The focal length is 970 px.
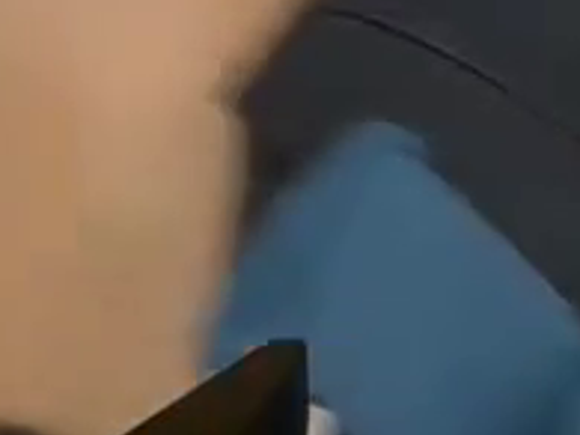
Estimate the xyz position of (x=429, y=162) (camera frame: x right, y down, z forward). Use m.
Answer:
(0.038, -0.015, 0.255)

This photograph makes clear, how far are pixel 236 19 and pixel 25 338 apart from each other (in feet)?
0.374

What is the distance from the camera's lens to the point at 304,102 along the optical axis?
0.271 metres

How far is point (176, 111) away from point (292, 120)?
4.3 centimetres

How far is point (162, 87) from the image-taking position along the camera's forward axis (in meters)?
0.297

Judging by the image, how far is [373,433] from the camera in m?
0.230

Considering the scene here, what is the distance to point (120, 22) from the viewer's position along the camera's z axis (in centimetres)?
30.0

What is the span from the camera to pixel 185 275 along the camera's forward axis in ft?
0.946

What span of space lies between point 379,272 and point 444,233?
0.019m

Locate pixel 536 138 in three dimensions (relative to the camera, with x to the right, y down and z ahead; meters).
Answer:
(0.068, -0.022, 0.260)

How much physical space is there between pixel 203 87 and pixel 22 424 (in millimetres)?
112

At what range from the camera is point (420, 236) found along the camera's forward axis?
9.10 inches

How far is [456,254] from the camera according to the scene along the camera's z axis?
0.765 ft

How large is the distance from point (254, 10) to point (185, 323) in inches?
3.83

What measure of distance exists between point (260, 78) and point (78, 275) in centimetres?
7.9

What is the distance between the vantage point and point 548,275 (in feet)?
0.812

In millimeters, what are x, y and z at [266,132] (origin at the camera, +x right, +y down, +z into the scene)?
(-6, -24, 272)

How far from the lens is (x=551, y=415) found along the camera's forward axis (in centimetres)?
23.3
